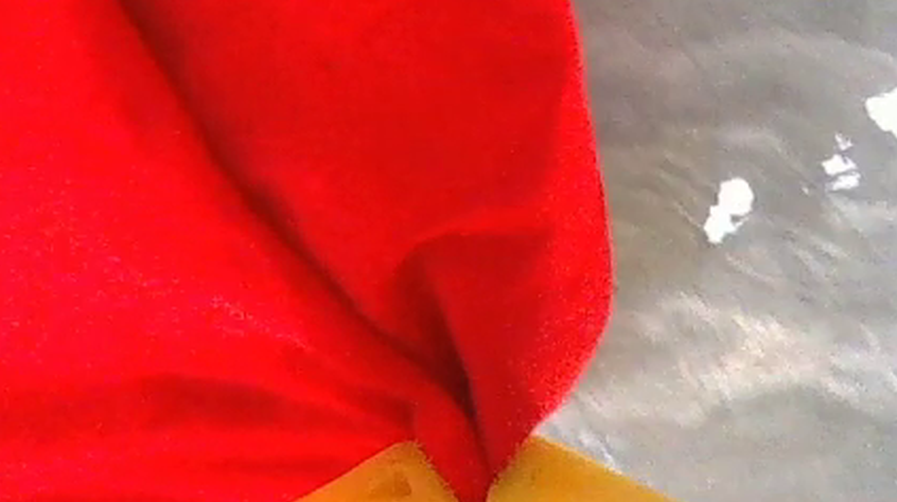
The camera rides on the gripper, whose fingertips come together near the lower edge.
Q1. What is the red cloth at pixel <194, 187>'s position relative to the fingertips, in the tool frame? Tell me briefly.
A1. 3.4 cm to the left, 2.7 cm up and 2.2 cm forward.

